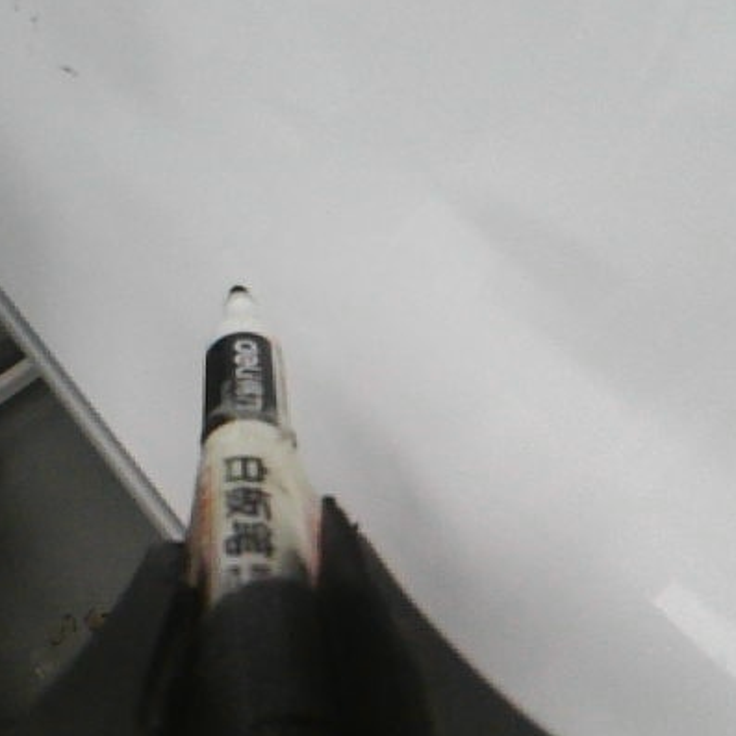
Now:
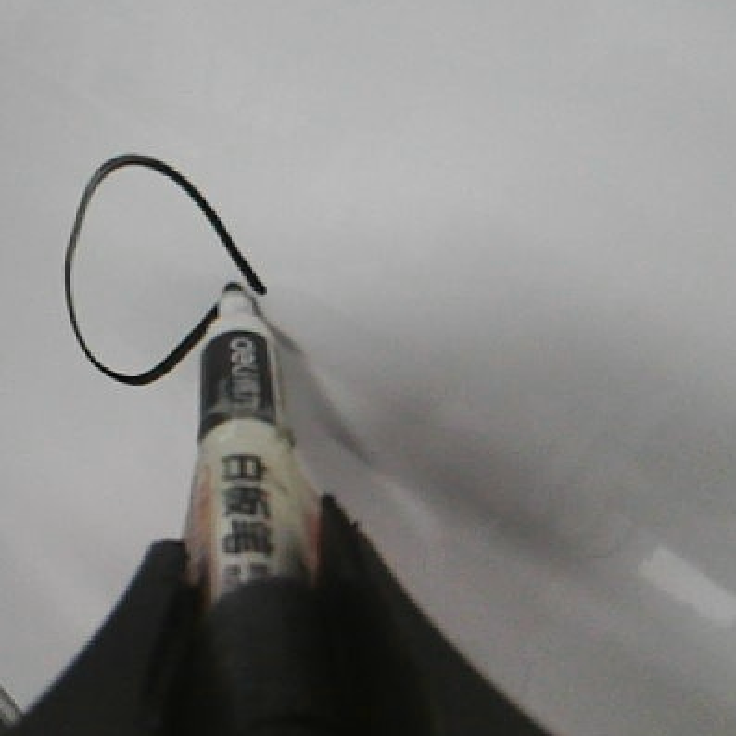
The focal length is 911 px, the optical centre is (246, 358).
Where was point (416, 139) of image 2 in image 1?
out of view
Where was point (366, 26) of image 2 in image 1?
out of view
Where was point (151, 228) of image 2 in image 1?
[471, 59]
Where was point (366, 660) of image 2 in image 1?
on the gripper
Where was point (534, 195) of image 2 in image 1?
out of view
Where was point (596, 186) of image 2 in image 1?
out of view
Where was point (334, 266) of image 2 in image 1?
[645, 80]
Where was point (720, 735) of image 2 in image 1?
out of view
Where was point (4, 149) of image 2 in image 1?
out of view
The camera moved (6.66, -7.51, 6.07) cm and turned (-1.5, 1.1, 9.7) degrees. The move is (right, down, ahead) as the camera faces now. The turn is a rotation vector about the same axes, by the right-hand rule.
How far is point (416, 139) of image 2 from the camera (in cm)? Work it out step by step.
Match in image 1: out of view, so can't triangulate
Estimated depth: about 15.0 cm
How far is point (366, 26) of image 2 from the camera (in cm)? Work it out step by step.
Match in image 1: out of view, so can't triangulate
Estimated depth: about 14.9 cm
